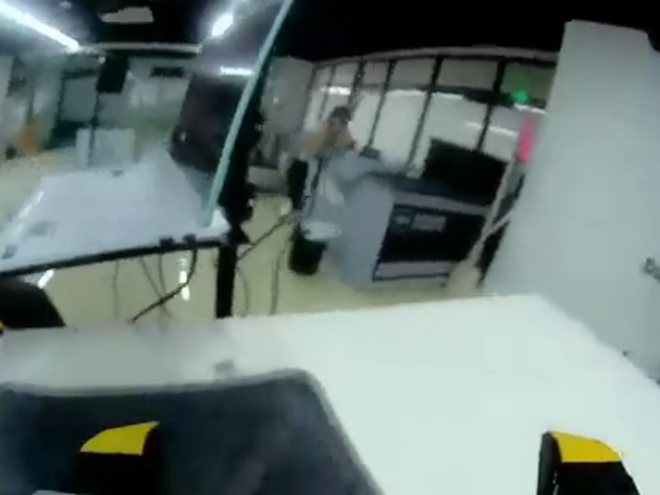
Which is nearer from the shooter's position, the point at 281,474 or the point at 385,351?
the point at 281,474

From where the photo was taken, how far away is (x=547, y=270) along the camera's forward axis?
2107 millimetres

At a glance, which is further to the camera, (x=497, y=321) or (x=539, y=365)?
(x=497, y=321)

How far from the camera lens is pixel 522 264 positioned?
2.273 meters

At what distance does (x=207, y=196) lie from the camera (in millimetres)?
312

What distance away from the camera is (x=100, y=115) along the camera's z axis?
2807mm

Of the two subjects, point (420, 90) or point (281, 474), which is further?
point (420, 90)

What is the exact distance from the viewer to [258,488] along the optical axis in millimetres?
195

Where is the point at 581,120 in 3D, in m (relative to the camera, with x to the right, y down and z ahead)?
(1.847, -1.023, 1.802)

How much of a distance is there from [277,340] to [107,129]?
3829mm

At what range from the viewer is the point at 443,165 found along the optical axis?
143.93 inches

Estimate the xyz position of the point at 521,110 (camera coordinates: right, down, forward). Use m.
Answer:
(2.000, -1.523, 2.886)

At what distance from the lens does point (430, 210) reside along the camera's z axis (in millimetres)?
2141

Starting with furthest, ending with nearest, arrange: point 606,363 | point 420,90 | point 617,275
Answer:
point 420,90, point 617,275, point 606,363

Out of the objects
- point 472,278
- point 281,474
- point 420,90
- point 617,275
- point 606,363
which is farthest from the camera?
point 420,90

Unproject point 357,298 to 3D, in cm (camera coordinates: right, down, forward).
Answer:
(18.5, 33.8, 215.7)

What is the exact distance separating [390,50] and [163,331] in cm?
508.5

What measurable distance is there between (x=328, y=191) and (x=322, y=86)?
12.503 ft

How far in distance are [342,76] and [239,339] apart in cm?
578.8

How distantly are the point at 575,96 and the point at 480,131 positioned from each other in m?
1.552

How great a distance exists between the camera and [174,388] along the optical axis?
0.268 metres

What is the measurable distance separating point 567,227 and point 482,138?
5.703ft

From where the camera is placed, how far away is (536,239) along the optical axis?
2.180m
